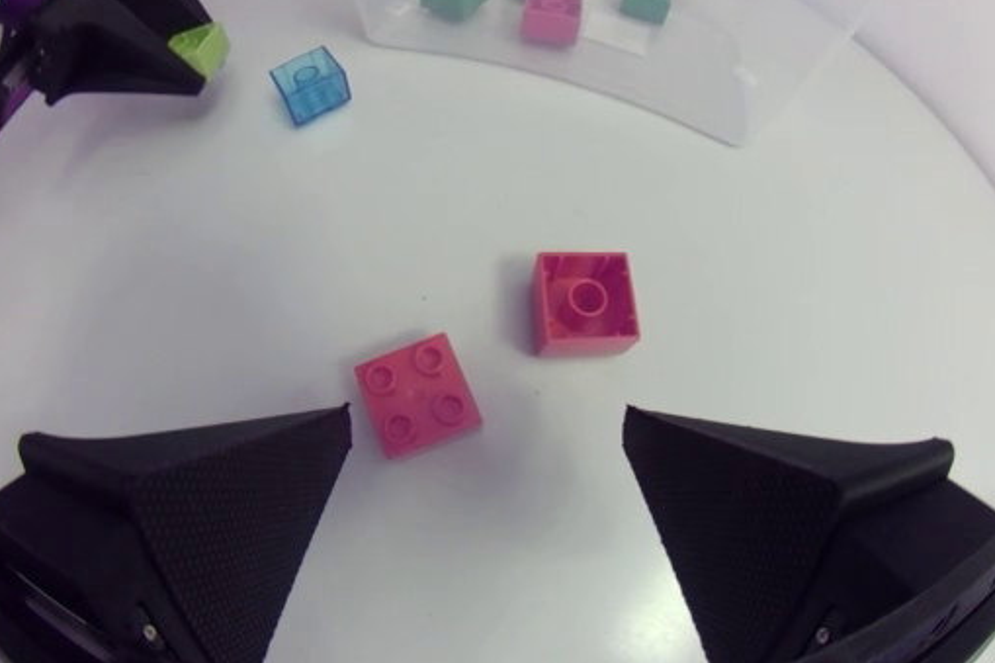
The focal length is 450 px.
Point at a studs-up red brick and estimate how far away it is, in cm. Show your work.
Position in the image: (417, 390)
Endpoints: (367, 417), (464, 378)
Apparent span = sqrt((464 - 367)**2 + (417 - 378)**2) = 105 px
Actual span ~ 3.2 cm
Distance = focal length * actual span / apparent span = 450 * 3.2 / 105 = 13.7 cm
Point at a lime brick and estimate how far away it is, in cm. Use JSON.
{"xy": [204, 53], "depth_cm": 15.3}
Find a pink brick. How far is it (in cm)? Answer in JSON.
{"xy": [550, 14], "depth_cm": 17.3}
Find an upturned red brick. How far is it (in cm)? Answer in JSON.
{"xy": [583, 300], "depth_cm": 15.0}
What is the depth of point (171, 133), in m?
0.20
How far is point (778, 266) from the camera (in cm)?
17.7
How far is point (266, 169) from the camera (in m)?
0.18
